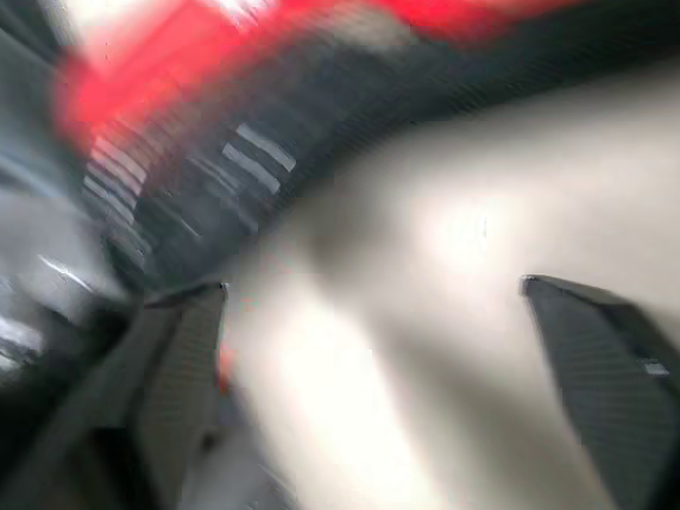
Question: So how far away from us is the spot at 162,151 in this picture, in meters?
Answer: It's roughly 0.163 m from the lens.

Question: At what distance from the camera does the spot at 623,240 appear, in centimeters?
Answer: Looks like 11.1 cm.

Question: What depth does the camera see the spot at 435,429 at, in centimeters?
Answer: Maybe 11.9 cm.

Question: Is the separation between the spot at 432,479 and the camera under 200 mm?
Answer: Yes.

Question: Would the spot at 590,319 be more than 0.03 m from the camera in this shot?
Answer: Yes.

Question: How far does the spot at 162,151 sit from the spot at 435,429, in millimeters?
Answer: Roughly 127 mm in a straight line.

